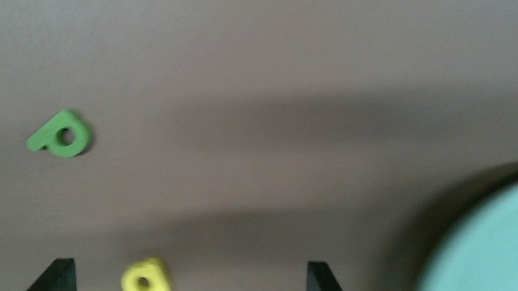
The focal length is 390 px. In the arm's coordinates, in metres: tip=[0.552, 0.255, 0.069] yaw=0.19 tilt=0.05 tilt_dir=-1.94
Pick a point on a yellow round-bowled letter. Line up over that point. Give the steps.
Yellow round-bowled letter: at (147, 280)
Going straight down, the gripper lands at: (205, 208)
Error right in the picture ~ -0.038 m
Error up in the picture ~ -0.048 m
Picture right, in the arm's axes = (cos(yaw), sin(yaw)) = (cos(0.19), sin(0.19)) = (0.982, 0.189)
Picture up, in the arm's axes = (-sin(yaw), cos(yaw)) = (-0.189, 0.982)
Move = error right * picture right + error up * picture up = -0.038 * (0.982, 0.189) + (-0.048) * (-0.189, 0.982) = (-0.028, -0.054) m
New position = tip + move = (0.552, 0.255) + (-0.028, -0.054) = (0.524, 0.201) m
Distance to move = sqrt((-0.028)**2 + (-0.054)**2) = 0.061 m
Lined up to begin with (within 0.02 m)? 0.061 >= 0.02, so no
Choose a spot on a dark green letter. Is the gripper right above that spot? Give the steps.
Dark green letter: at (59, 136)
Going straight down, the gripper lands at: (205, 208)
Error right in the picture ~ -0.083 m
Error up in the picture ~ 0.045 m
Picture right, in the arm's axes = (cos(yaw), sin(yaw)) = (cos(0.19), sin(0.19)) = (0.982, 0.189)
Picture up, in the arm's axes = (-sin(yaw), cos(yaw)) = (-0.189, 0.982)
Move = error right * picture right + error up * picture up = -0.083 * (0.982, 0.189) + 0.045 * (-0.189, 0.982) = (-0.090, 0.029) m
New position = tip + move = (0.552, 0.255) + (-0.090, 0.029) = (0.462, 0.284) m
Distance to move = sqrt((-0.090)**2 + 0.029**2) = 0.095 m
Lined up (within 0.02 m)? 0.095 >= 0.02, so no
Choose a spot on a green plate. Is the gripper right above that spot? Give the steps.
Green plate: at (493, 279)
Going straight down, the gripper lands at: (205, 208)
Error right in the picture ~ 0.172 m
Error up in the picture ~ -0.044 m
Picture right, in the arm's axes = (cos(yaw), sin(yaw)) = (cos(0.19), sin(0.19)) = (0.982, 0.189)
Picture up, in the arm's axes = (-sin(yaw), cos(yaw)) = (-0.189, 0.982)
Move = error right * picture right + error up * picture up = 0.172 * (0.982, 0.189) + (-0.044) * (-0.189, 0.982) = (0.177, -0.011) m
New position = tip + move = (0.552, 0.255) + (0.177, -0.011) = (0.729, 0.244) m
Distance to move = sqrt(0.177**2 + (-0.011)**2) = 0.177 m
Lined up (within 0.02 m)? 0.177 >= 0.02, so no
